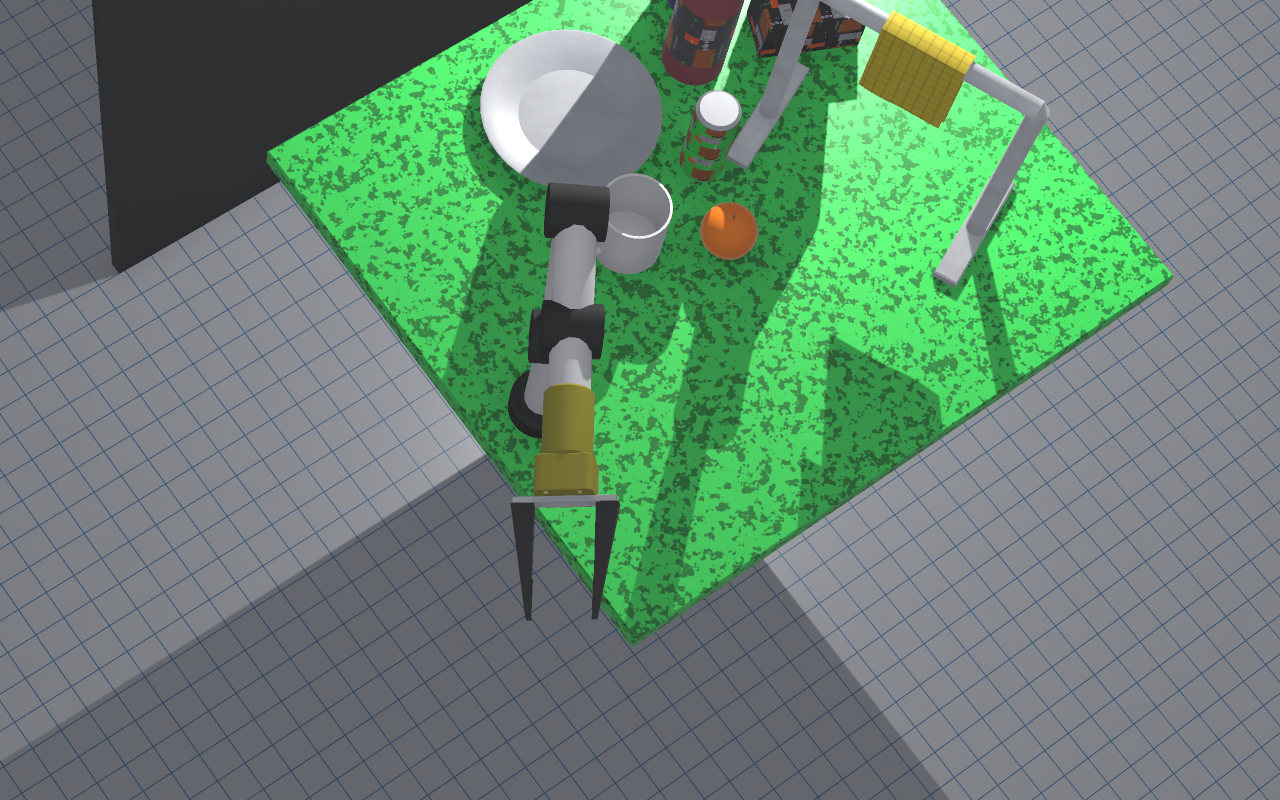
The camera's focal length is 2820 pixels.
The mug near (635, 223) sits 10.8 feet from the camera.
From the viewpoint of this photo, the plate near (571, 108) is 10.9 feet away.
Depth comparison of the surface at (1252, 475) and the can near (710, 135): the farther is the surface at (1252, 475).
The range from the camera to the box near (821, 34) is 11.1 feet.
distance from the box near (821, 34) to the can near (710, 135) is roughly 0.8 feet
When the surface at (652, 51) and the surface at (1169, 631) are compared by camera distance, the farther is the surface at (1169, 631).
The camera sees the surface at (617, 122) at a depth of 10.9 feet.
